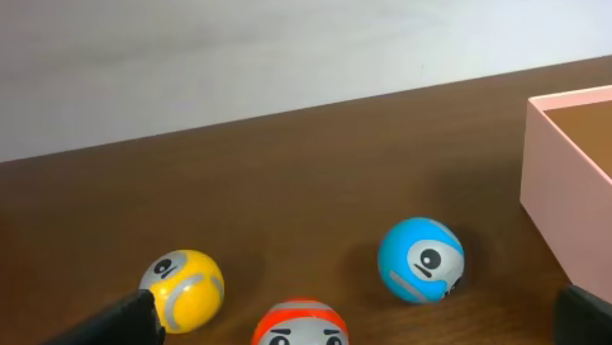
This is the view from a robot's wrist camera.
[request] Hey, can you tell whether the blue ball at (422, 258) is left or right of the gripper in this picture?
[reply] right
[request] Is the yellow ball at (183, 278) located left or right of the gripper in the camera view?
[reply] left
[request] Would the fingertips end up short of the blue ball at (422, 258) if the gripper moved forward exactly 0.1 m?
[reply] yes
